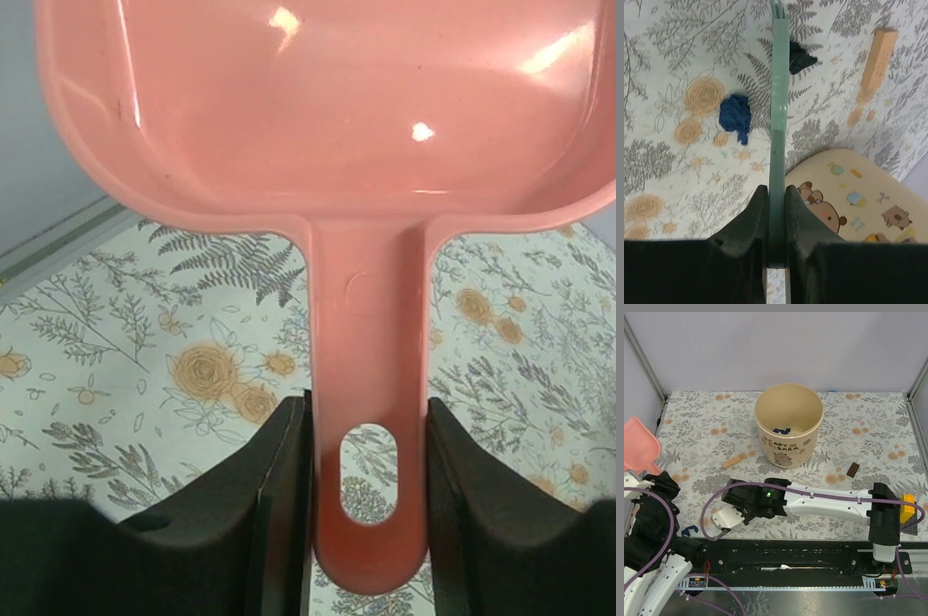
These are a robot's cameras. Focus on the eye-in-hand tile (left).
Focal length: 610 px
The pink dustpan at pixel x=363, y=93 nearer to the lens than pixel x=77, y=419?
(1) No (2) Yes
2
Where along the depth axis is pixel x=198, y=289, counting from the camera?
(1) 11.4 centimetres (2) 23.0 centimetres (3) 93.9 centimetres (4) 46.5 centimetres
4
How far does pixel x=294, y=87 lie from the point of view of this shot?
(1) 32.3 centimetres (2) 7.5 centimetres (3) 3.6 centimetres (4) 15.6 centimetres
4
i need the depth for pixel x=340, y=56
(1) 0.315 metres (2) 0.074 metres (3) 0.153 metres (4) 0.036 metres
3
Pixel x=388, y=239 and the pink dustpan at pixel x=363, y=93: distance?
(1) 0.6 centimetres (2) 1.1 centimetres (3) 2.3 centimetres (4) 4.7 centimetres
4
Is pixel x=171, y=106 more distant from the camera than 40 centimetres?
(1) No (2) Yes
1
